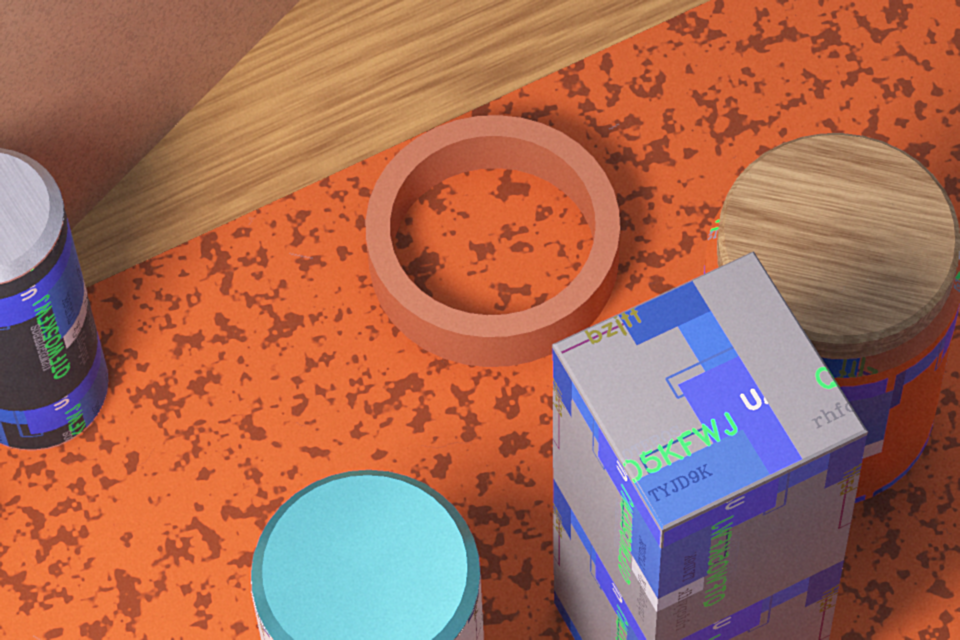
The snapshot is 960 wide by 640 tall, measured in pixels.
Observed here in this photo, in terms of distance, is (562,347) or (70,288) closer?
(562,347)

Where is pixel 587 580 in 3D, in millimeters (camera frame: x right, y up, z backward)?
(36, -87, -1115)

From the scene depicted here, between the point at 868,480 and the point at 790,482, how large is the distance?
0.189 meters

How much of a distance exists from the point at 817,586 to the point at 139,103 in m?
0.331

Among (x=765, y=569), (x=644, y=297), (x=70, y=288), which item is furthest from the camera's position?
(x=644, y=297)

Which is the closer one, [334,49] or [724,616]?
[724,616]

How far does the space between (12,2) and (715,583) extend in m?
0.310

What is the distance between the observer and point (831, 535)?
1055 millimetres

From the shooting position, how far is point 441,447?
1.218 meters

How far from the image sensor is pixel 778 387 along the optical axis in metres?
1.002

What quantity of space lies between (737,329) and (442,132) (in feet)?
0.878

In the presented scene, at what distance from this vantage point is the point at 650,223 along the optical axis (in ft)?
4.132

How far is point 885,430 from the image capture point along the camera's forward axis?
1.150m

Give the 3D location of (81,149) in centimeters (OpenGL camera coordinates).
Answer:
(-14.7, 6.3, -123.1)

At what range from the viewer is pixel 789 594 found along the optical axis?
1081 mm

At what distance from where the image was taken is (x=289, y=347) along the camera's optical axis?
1.238 meters

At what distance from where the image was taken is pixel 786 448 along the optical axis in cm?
99.2
